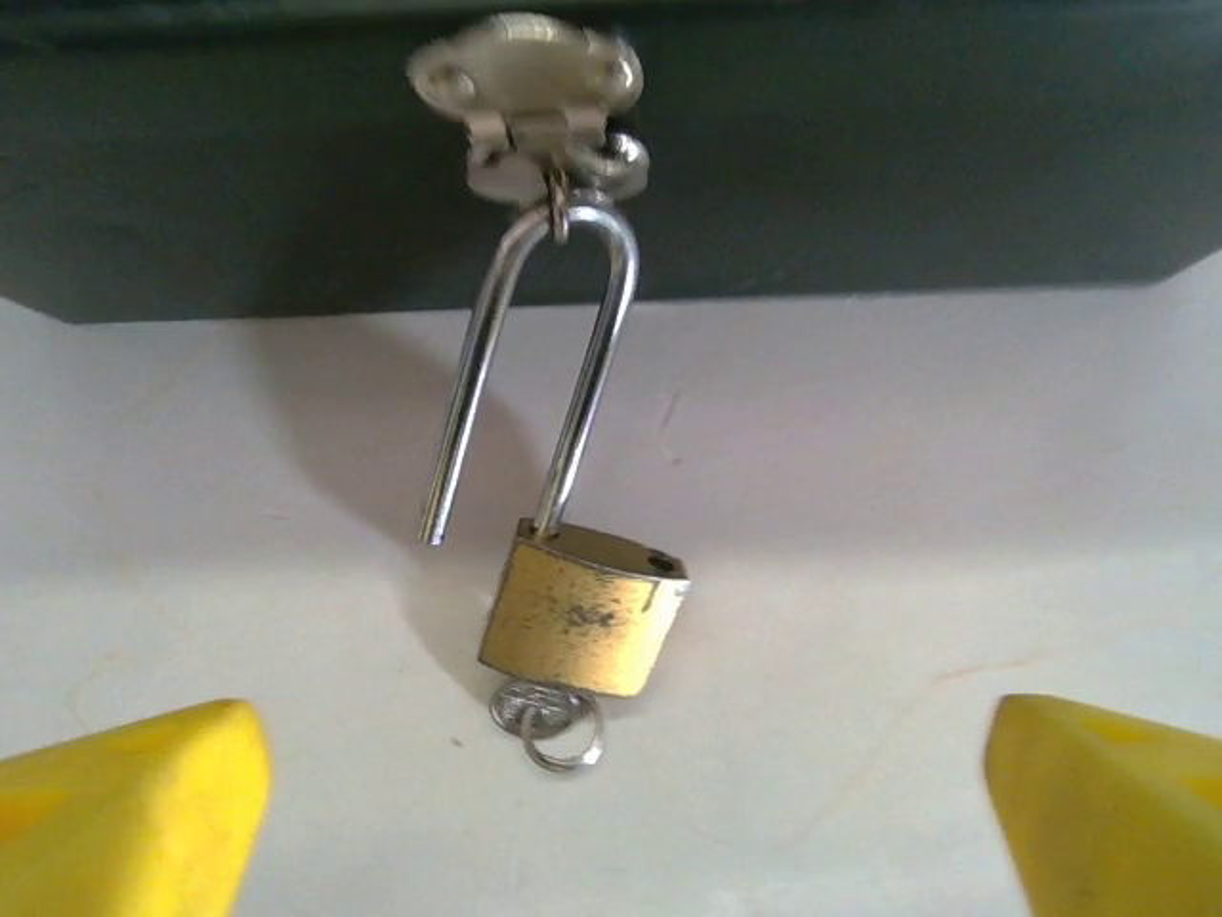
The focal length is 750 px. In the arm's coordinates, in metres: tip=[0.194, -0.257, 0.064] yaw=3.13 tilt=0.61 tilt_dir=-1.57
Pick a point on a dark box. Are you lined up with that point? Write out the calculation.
Dark box: at (860, 172)
Where the gripper would land if it went straight down: (625, 693)
Offset right in the image ≈ 0.032 m
Offset up in the image ≈ 0.072 m
Image right, in the arm's axes = (cos(yaw), sin(yaw)) = (cos(3.13), sin(3.13)) = (-1.000, 0.012)
Image up, in the arm's axes = (-sin(yaw), cos(yaw)) = (-0.012, -1.000)
Move = offset right × image right + offset up × image up = 0.032 × (-1.000, 0.012) + 0.072 × (-0.012, -1.000) = (-0.033, -0.072) m
Target = tip + move = (0.194, -0.257) + (-0.033, -0.072) = (0.161, -0.329) m
Distance to move = √((-0.033)² + (-0.072)²) = 0.079 m
Lined up (within 0.02 m)? 0.079 ≥ 0.02, so no
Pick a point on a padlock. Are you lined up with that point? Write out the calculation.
Padlock: at (583, 616)
Where the gripper would land if it went straight down: (625, 693)
Offset right in the image ≈ -0.007 m
Offset up in the image ≈ 0.013 m
Image right, in the arm's axes = (cos(yaw), sin(yaw)) = (cos(3.13), sin(3.13)) = (-1.000, 0.012)
Image up, in the arm's axes = (-sin(yaw), cos(yaw)) = (-0.012, -1.000)
Move = offset right × image right + offset up × image up = -0.007 × (-1.000, 0.012) + 0.013 × (-0.012, -1.000) = (0.007, -0.013) m
Target = tip + move = (0.194, -0.257) + (0.007, -0.013) = (0.201, -0.270) m
Distance to move = √(0.007² + (-0.013)²) = 0.015 m
Lined up (within 0.02 m)? 0.015 < 0.02, so yes
